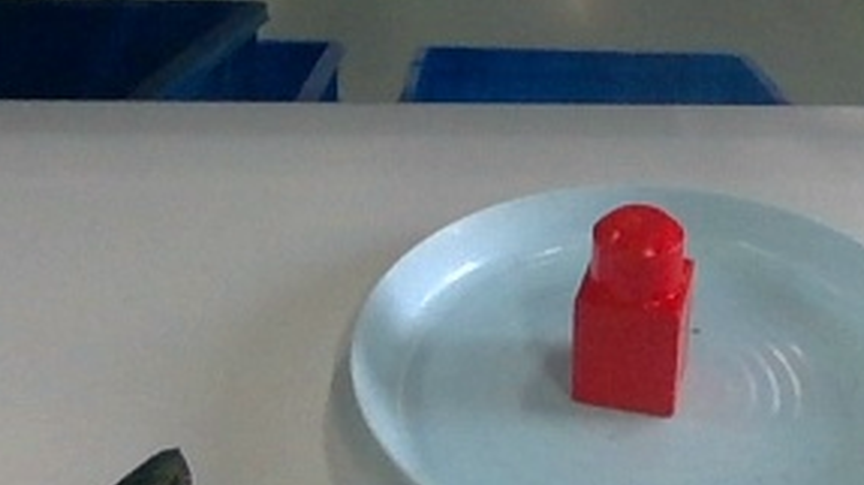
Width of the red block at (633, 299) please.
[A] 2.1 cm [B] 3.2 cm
B

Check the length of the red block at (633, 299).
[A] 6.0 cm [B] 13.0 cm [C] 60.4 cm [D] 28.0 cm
A

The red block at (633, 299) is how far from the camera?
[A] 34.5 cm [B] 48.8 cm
A

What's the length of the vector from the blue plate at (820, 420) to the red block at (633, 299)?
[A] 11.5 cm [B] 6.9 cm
B

